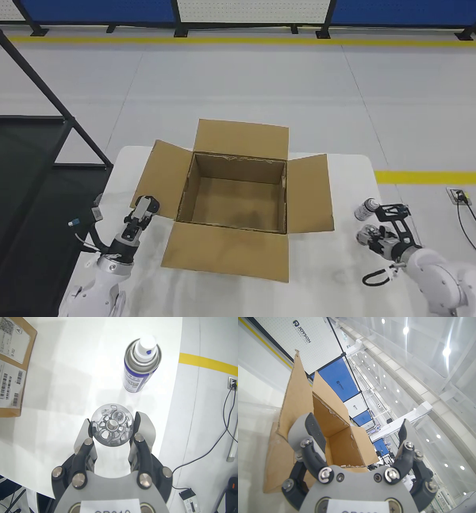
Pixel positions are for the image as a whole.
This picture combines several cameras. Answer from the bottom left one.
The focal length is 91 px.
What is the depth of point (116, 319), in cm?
18.9
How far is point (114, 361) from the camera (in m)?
0.20
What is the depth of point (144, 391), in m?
0.19
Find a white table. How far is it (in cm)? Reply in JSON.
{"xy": [74, 363], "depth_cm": 20.5}
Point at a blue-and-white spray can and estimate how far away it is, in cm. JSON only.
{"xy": [138, 372], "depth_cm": 10.0}
